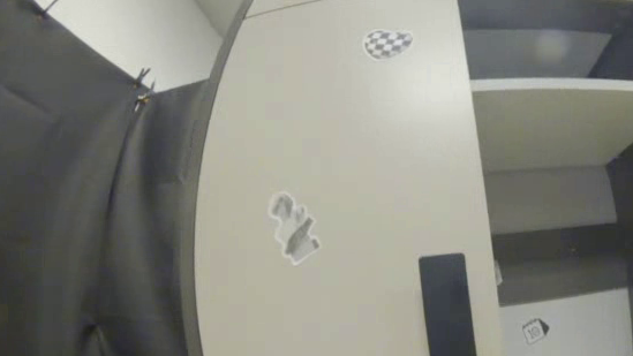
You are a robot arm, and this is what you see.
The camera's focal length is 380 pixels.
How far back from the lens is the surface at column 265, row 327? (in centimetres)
Approximately 27.6 centimetres.
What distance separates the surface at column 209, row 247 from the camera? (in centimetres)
The depth is 32.1 centimetres.
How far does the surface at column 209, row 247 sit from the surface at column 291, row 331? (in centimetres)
Straight line: 11.2 centimetres.
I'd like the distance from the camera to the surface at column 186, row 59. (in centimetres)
I'd say 173.3 centimetres.
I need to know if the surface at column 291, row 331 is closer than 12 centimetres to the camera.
No
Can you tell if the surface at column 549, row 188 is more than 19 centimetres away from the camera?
Yes
